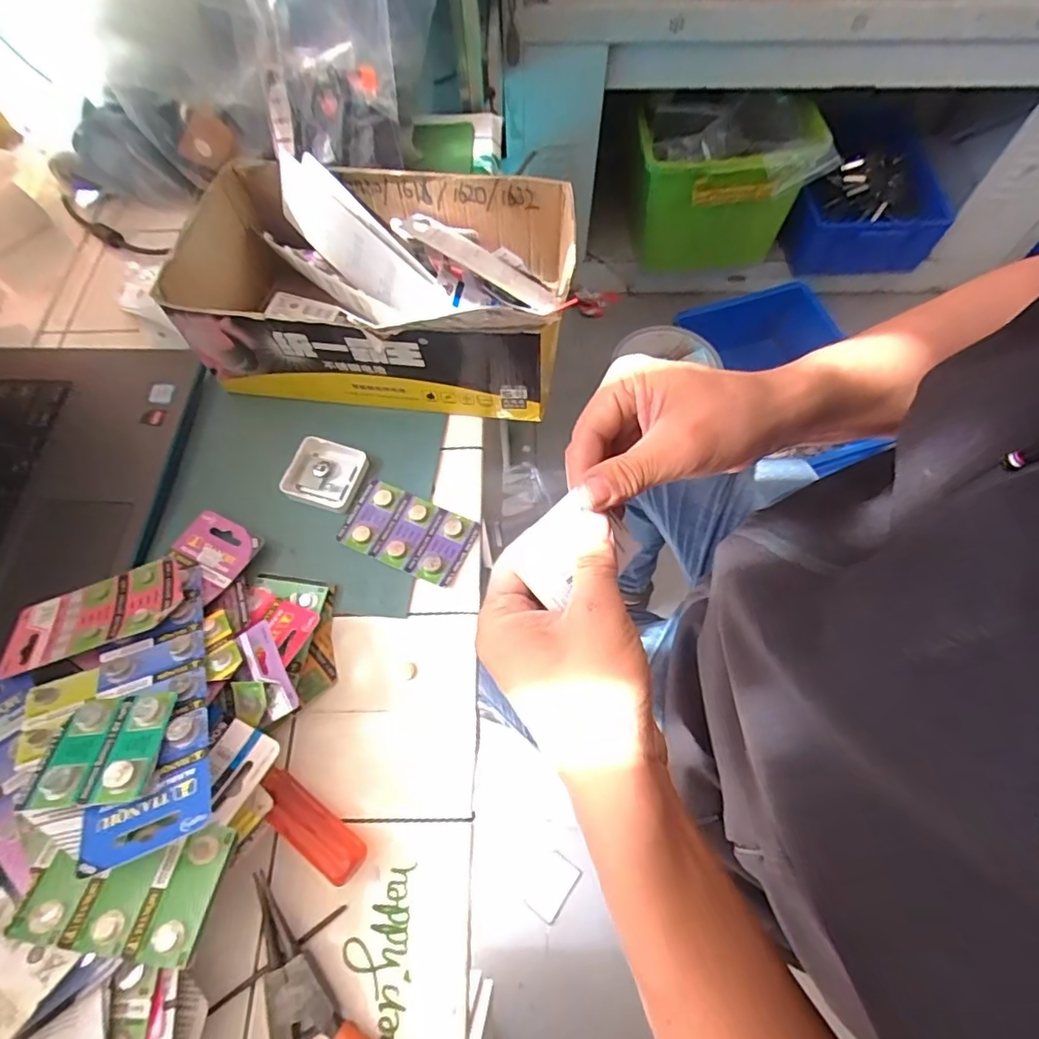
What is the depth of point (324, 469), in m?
0.372
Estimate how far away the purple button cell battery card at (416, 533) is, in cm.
36.1
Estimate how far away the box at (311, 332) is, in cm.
39.0
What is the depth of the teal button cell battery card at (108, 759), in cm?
25.6
